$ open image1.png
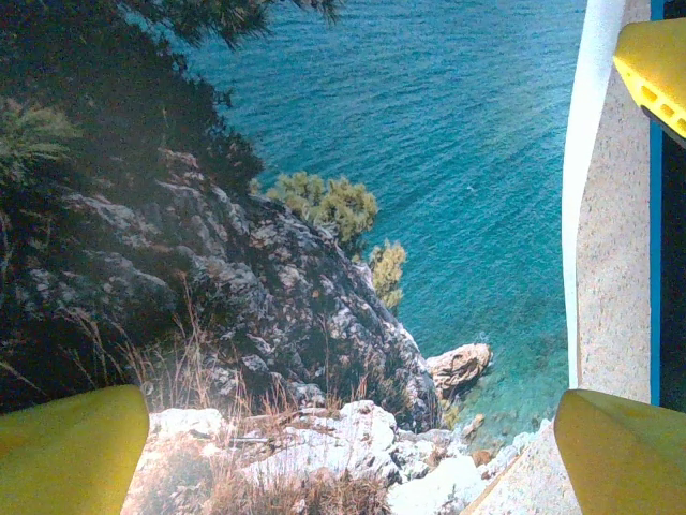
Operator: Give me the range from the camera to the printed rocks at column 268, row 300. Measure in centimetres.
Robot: Around 11.3 cm
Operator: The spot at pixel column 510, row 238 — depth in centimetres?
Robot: Around 19.1 cm
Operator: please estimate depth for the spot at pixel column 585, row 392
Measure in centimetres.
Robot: Around 8.5 cm
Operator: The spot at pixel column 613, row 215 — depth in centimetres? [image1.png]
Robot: Around 27.4 cm
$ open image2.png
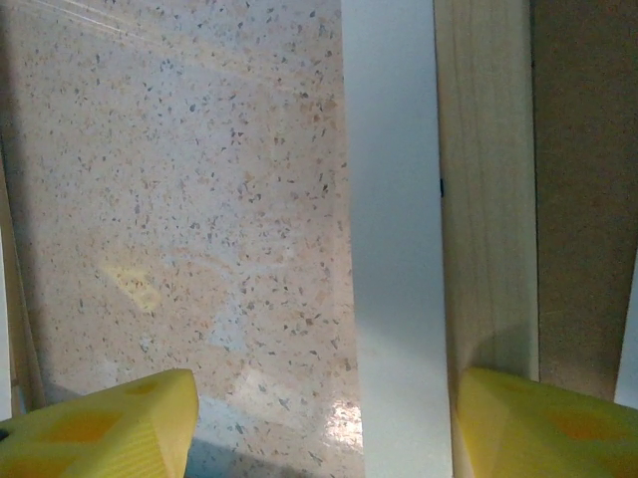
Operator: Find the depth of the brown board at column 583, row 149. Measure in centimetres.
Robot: Around 9.6 cm
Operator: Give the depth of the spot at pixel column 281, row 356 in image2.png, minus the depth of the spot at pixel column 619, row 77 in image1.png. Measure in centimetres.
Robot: -10.5 cm
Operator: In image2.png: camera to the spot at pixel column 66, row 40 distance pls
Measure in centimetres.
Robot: Around 21.9 cm
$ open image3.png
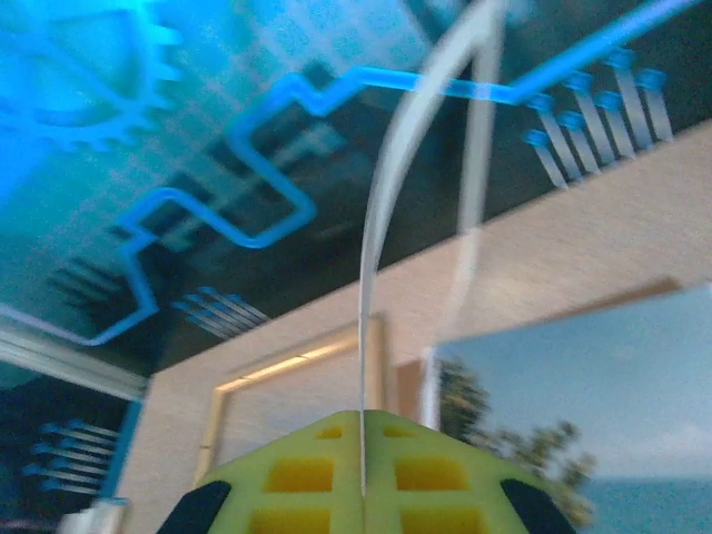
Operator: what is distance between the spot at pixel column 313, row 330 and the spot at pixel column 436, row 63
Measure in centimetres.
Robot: Around 41.7 cm
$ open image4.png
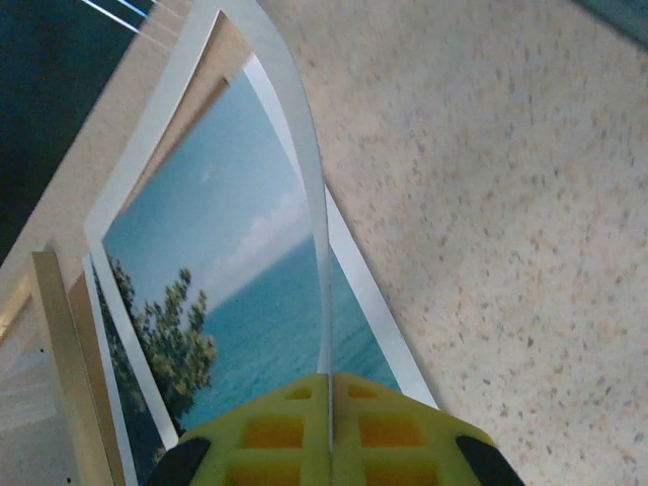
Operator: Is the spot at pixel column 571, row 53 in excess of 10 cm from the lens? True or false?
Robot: True
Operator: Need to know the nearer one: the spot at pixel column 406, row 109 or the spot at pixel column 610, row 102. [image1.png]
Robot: The spot at pixel column 406, row 109
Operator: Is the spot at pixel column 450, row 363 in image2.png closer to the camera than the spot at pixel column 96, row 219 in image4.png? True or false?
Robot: True
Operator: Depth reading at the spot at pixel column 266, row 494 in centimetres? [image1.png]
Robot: Around 11.8 cm
